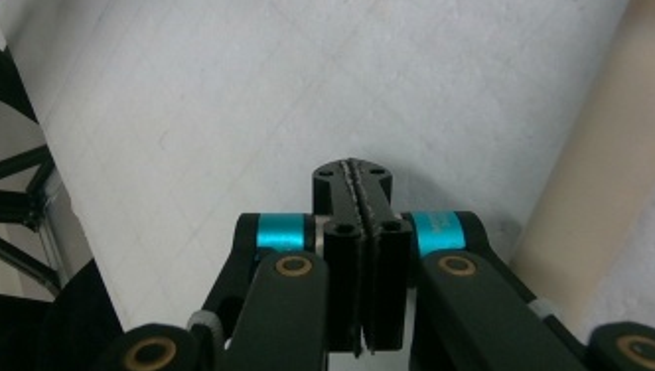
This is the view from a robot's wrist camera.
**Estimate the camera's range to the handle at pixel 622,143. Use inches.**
2.9 in

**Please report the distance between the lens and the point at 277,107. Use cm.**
13.0 cm

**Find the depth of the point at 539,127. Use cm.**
9.1 cm

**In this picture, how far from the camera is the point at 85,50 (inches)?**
7.8 in

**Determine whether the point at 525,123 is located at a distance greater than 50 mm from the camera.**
yes

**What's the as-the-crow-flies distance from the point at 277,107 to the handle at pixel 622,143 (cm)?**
8.7 cm

